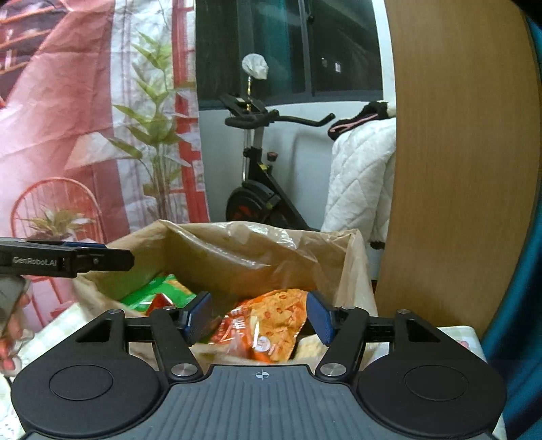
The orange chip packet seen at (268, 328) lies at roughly 27.7 centimeters from the camera.
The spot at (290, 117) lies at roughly 124.5 centimeters from the camera.
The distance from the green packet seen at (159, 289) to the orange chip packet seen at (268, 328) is 16.1 centimeters.
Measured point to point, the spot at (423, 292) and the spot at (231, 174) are 139.0 centimeters apart.
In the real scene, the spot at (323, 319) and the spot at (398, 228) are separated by 47.7 centimeters, point to point.
